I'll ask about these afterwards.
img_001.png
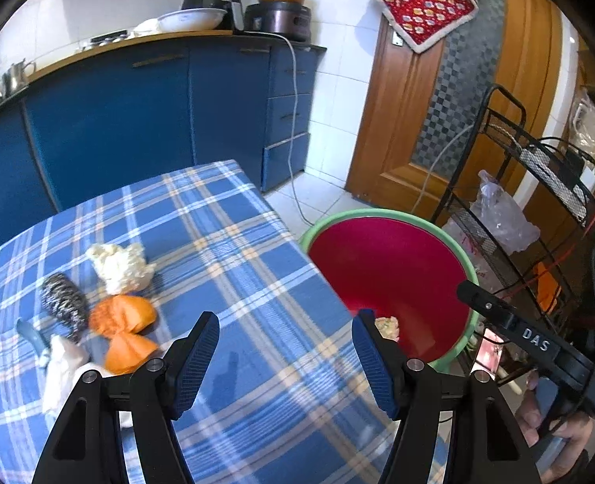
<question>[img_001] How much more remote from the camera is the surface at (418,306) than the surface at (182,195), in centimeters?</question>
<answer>Approximately 9.3 cm.</answer>
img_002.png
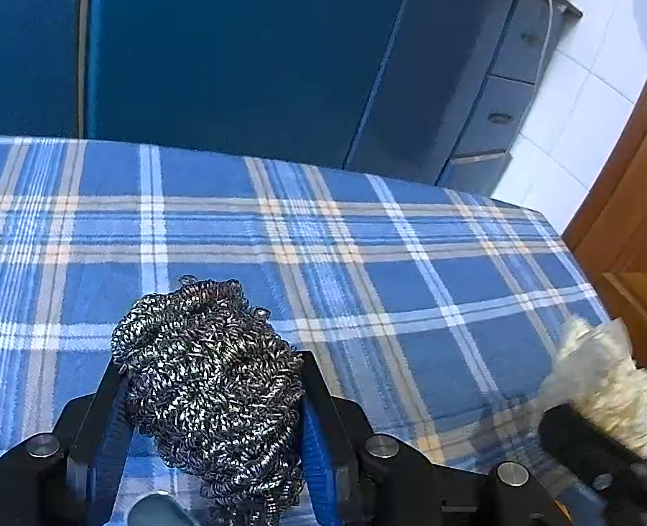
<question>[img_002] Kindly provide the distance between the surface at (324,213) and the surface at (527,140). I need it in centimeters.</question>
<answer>Approximately 123.6 cm.</answer>
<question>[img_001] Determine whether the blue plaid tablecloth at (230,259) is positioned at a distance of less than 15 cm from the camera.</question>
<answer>No.</answer>
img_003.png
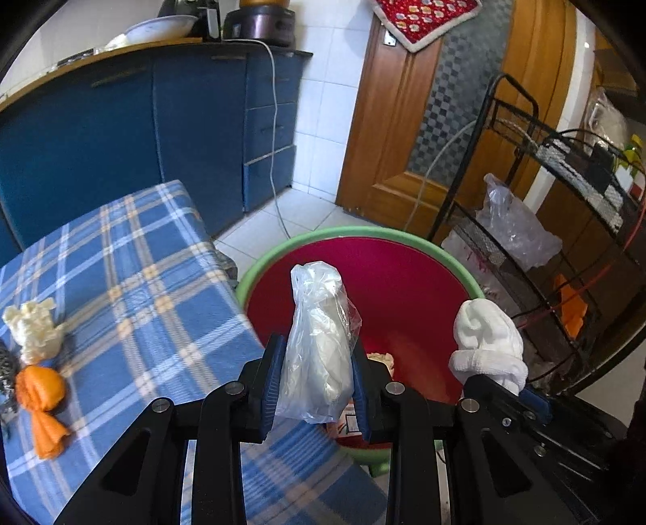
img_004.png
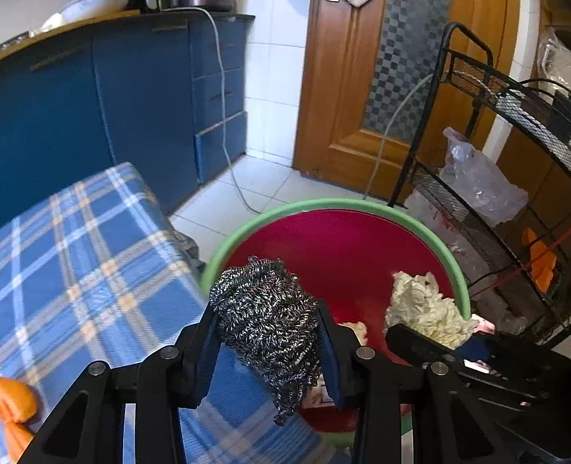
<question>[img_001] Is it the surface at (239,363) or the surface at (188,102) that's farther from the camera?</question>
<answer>The surface at (188,102).</answer>
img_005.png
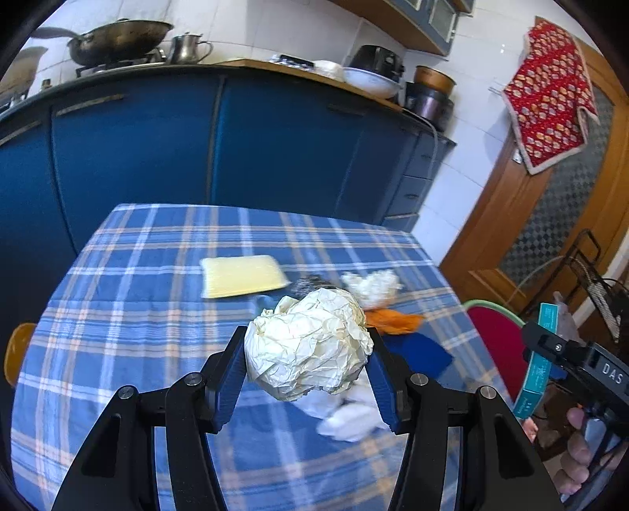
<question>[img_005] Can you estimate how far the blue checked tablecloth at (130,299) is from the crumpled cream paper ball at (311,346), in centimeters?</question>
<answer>Approximately 22.3 cm.</answer>
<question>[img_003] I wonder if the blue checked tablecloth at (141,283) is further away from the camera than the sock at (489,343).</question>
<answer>Yes.</answer>
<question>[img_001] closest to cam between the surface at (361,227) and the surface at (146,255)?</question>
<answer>The surface at (146,255).</answer>
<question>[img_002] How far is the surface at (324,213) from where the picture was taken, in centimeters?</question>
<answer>Approximately 26.5 cm.</answer>
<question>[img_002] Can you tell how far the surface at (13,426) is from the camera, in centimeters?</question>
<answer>Approximately 12.0 cm.</answer>
